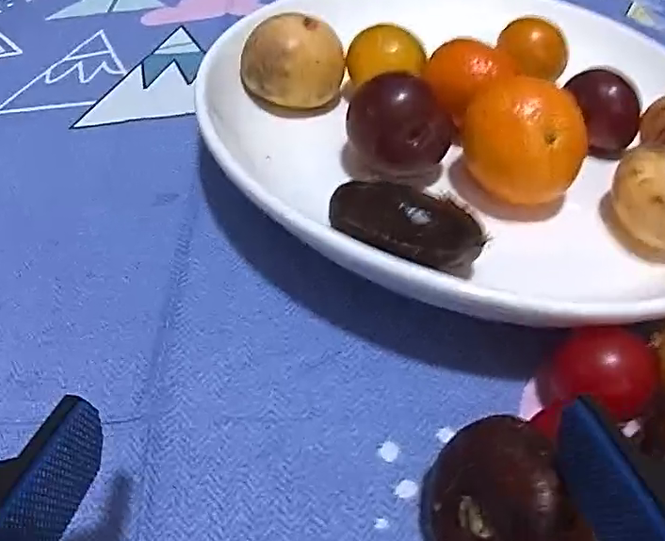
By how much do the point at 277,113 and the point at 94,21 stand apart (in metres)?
0.193

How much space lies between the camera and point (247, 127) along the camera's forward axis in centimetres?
22.7

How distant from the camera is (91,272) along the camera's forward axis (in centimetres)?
19.6

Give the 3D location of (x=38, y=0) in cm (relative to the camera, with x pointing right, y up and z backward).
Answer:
(-22.8, 20.6, -37.1)

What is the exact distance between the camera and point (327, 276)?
198mm

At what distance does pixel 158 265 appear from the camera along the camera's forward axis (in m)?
0.199

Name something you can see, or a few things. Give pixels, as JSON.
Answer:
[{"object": "white plate", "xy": [535, 284]}]

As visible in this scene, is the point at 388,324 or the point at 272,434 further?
the point at 388,324

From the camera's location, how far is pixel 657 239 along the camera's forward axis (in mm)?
184

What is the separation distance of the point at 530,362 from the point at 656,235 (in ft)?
0.220

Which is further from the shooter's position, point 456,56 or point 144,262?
point 456,56

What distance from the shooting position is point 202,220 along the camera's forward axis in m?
0.215

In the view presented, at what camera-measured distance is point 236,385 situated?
16.8 cm

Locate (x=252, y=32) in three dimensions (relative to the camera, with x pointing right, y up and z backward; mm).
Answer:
(-35, 104, -238)

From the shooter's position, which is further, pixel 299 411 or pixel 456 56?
pixel 456 56

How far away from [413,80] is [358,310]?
0.280 feet

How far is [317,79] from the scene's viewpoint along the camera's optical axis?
23.4cm

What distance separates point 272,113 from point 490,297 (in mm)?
143
